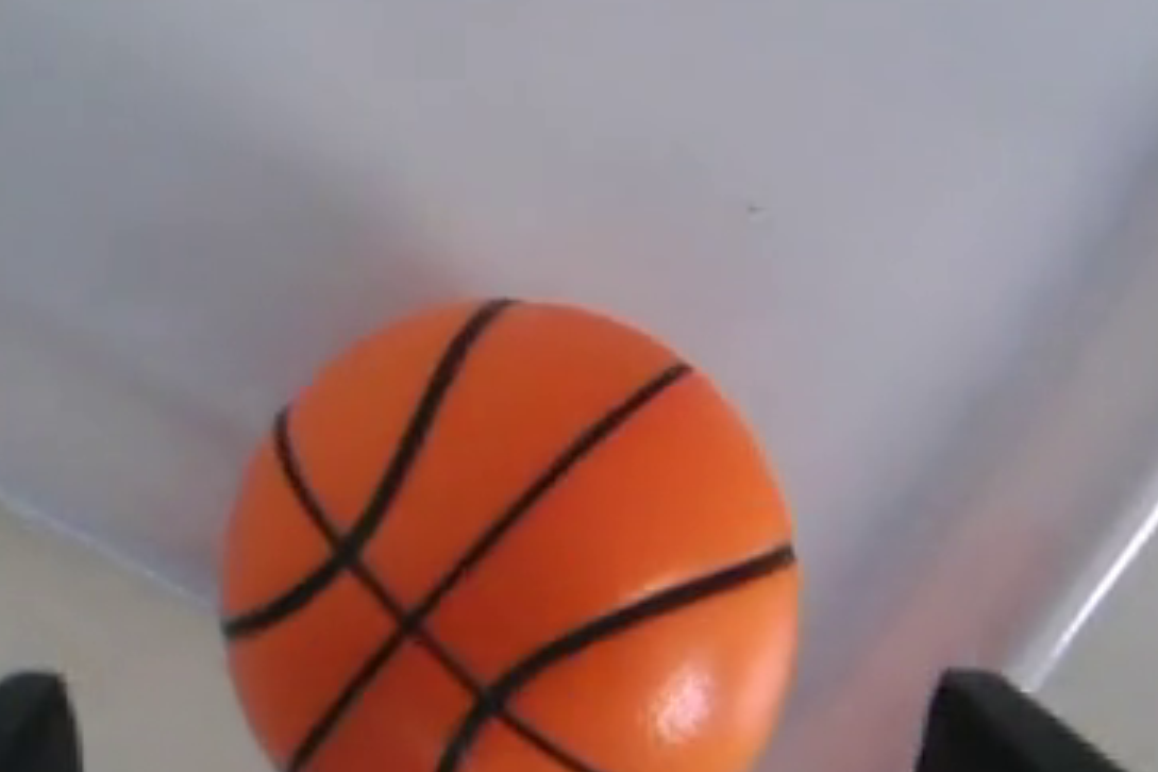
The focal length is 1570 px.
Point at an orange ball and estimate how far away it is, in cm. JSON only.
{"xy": [508, 598], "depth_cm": 13.9}
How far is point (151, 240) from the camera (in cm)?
18.7
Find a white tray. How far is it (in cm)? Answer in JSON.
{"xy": [454, 23], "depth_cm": 18.4}
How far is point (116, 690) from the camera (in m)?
0.199
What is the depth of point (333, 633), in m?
0.142
